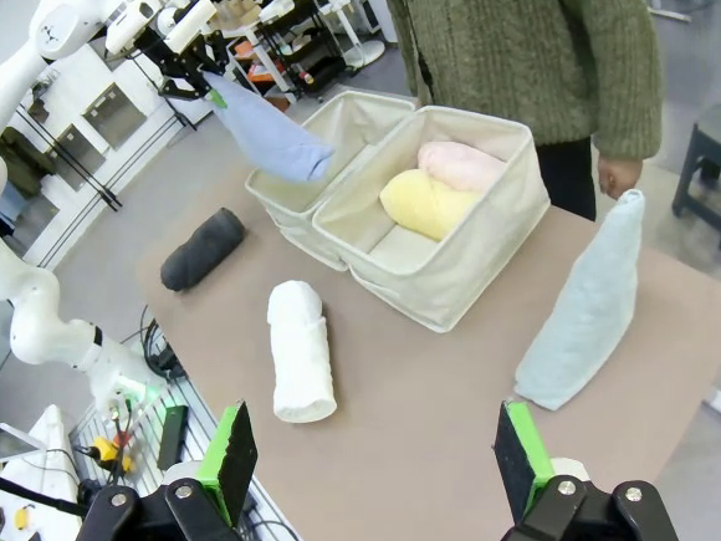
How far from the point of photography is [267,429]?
640mm

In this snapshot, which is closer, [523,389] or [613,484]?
[613,484]

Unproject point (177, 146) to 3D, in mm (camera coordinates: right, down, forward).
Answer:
(-1741, -1196, 3960)

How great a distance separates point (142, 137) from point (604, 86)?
4.40m

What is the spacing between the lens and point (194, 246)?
89.1 centimetres

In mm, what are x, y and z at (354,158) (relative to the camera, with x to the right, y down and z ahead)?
(-12, -234, 926)

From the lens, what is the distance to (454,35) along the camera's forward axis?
24.92 inches

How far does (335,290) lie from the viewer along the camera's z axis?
74.5cm

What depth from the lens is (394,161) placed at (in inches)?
27.93

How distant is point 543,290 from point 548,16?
0.39m

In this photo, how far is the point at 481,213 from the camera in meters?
0.54

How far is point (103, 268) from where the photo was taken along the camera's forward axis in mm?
3242

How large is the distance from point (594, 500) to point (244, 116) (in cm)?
62.9

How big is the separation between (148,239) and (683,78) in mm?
3627

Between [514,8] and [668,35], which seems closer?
[514,8]

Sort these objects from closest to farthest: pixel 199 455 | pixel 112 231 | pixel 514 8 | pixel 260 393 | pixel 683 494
pixel 514 8, pixel 260 393, pixel 199 455, pixel 683 494, pixel 112 231

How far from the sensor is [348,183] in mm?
671

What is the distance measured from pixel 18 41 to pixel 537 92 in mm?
4418

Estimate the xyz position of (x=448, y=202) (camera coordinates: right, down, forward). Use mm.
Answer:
(126, -99, 638)

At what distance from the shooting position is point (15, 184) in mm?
3302

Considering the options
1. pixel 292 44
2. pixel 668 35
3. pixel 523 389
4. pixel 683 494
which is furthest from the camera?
pixel 292 44

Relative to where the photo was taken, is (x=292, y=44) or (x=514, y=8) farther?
(x=292, y=44)

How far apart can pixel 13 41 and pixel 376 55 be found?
3292 millimetres
